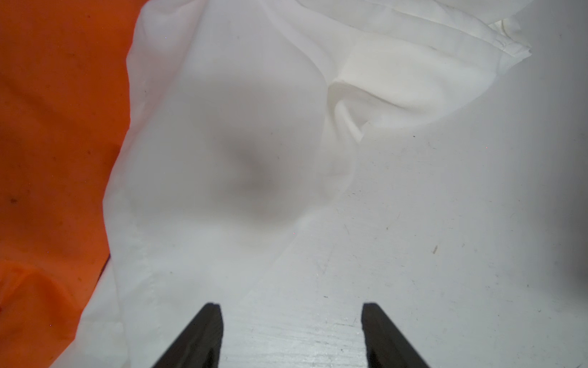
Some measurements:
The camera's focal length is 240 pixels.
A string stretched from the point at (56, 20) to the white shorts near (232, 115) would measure 13.1 centimeters.
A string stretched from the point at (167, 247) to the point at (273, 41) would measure 14.7 centimeters.
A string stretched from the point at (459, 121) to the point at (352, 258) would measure 16.8 centimeters.
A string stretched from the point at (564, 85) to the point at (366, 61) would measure 24.5 centimeters.
